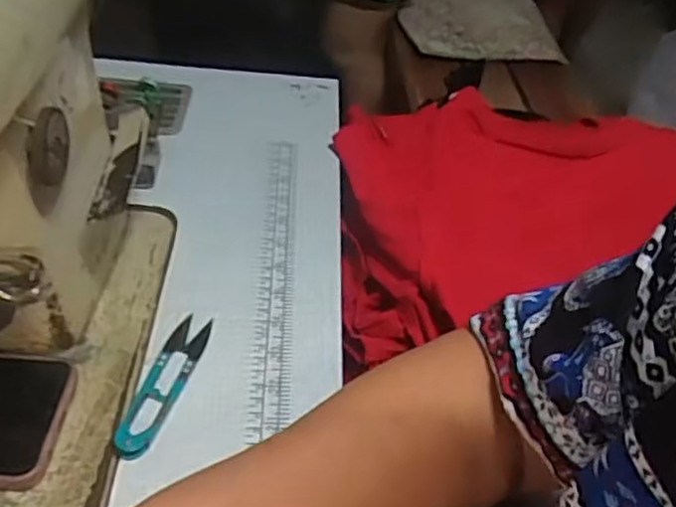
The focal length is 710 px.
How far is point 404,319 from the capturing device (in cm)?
56.7

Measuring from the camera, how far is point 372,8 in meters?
1.29

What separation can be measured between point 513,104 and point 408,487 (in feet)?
3.19

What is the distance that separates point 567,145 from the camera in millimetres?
681

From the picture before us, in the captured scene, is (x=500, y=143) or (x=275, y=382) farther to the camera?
(x=500, y=143)

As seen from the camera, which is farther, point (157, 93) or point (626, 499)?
point (157, 93)

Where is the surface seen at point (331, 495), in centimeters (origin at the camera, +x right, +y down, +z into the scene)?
(-0.3, 10.6, 31.2)

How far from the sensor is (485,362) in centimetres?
35.4

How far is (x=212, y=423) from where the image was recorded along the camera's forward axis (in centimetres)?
38.8

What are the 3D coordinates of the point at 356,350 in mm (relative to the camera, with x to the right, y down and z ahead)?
(15, 78, 573)

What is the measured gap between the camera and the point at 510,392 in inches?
13.15

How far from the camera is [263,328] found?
446 mm

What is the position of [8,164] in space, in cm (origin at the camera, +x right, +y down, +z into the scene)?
(-15.3, -4.1, 33.2)

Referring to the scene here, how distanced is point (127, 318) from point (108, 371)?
0.04m

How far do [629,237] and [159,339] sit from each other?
45.9cm

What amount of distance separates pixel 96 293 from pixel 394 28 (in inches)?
41.48

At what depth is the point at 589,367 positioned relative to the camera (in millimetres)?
294

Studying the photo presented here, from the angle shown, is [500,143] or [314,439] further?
[500,143]

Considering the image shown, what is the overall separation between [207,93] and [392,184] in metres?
0.19

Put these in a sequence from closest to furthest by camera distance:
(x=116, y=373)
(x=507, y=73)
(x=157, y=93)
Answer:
(x=116, y=373)
(x=157, y=93)
(x=507, y=73)

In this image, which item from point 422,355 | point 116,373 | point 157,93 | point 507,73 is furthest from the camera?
point 507,73

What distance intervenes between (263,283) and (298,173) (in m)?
0.13

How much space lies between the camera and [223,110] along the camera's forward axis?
24.51 inches
